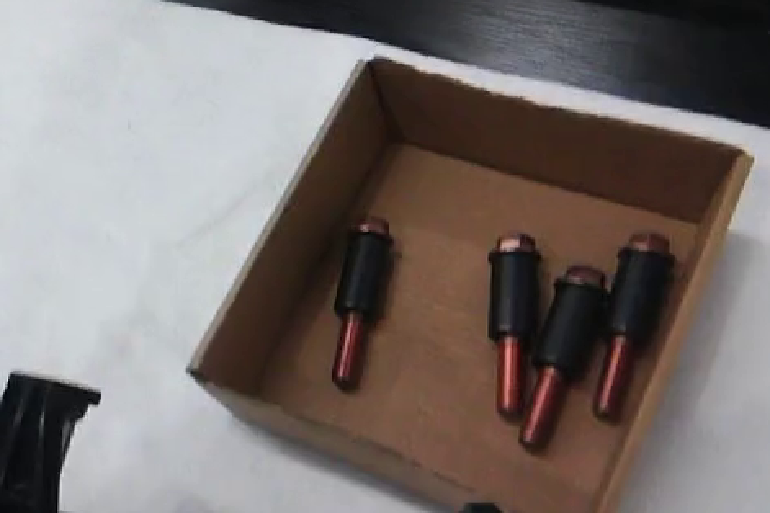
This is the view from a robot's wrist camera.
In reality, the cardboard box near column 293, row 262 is 0.151 m wide.
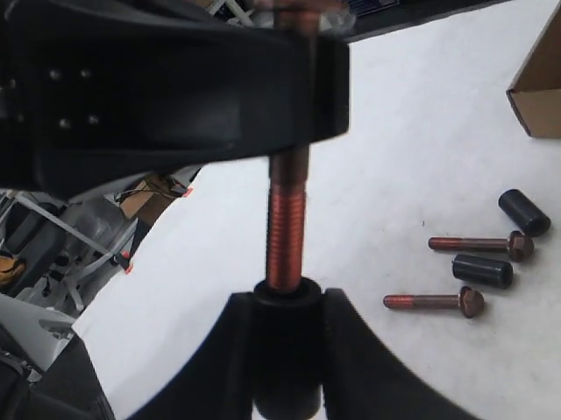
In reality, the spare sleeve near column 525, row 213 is 0.019 m wide.
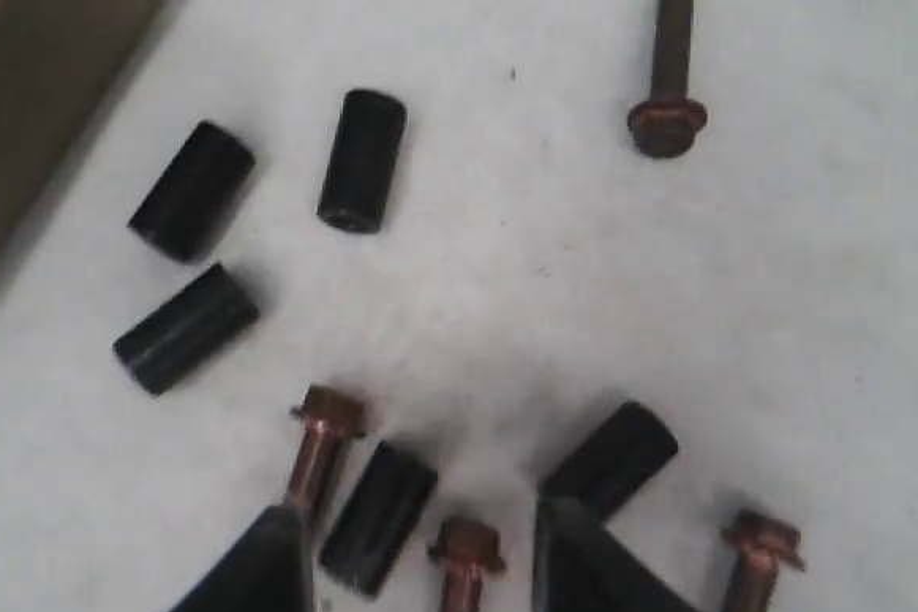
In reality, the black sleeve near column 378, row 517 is 0.017 m wide.
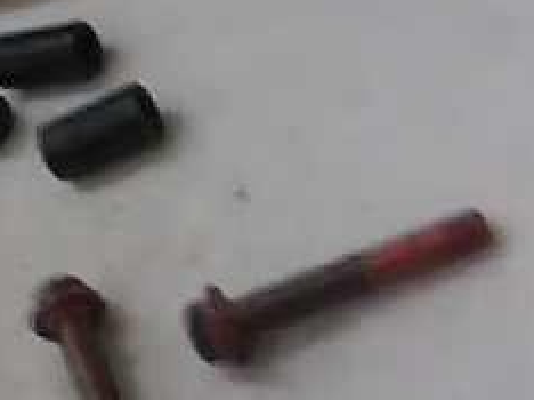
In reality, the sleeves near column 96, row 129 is 0.020 m wide.
